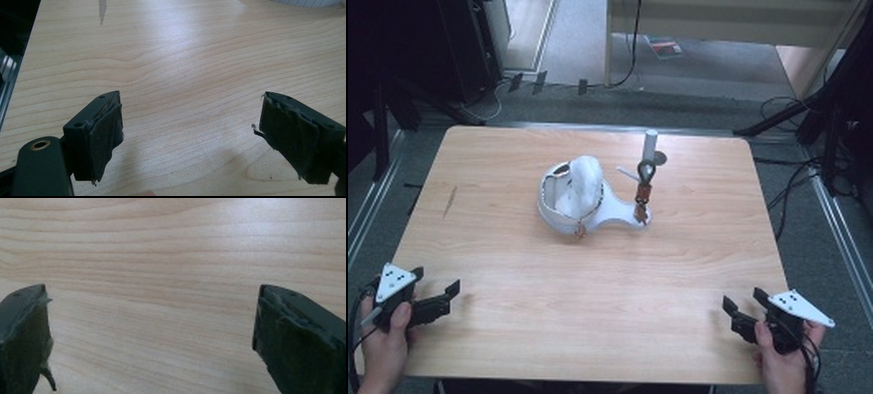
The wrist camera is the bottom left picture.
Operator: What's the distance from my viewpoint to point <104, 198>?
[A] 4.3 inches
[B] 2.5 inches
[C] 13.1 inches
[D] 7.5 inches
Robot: [D]
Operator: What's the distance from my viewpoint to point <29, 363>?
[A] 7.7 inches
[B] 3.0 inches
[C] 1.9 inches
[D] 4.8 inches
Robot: [B]
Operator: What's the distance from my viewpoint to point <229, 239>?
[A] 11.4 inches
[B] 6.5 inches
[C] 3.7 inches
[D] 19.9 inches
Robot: [B]
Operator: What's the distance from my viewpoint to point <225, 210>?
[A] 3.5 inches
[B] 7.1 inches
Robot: [B]
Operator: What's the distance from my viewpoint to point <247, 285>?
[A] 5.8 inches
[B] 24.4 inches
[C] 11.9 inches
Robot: [A]
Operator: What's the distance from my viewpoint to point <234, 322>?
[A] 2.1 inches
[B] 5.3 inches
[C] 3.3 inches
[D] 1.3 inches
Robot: [B]
